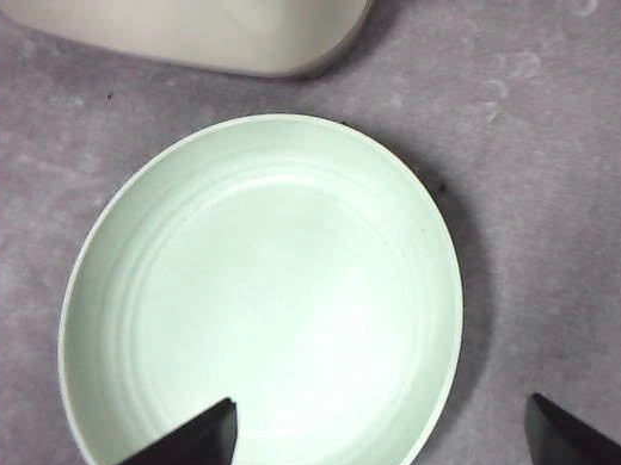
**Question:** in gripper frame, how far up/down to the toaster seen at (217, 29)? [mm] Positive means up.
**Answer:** 92

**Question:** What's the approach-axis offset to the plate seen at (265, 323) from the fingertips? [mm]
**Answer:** 141

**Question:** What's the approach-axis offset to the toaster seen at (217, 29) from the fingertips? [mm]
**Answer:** 171

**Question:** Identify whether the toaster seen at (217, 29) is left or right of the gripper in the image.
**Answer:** left

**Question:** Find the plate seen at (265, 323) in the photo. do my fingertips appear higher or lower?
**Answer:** lower

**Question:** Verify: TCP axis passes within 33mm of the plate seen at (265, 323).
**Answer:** no

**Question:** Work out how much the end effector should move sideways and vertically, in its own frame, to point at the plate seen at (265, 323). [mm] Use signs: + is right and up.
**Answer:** -59, -44

